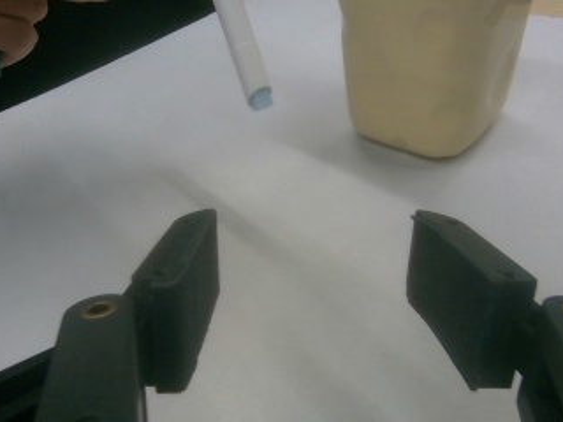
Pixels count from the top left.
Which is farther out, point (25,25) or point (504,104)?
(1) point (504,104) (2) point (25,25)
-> 1
